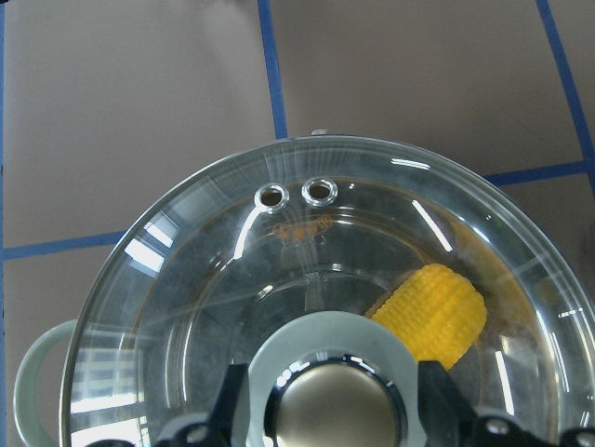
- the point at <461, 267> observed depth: 23.4 cm
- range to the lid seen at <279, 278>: 26.2 cm
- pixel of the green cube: No green cube visible
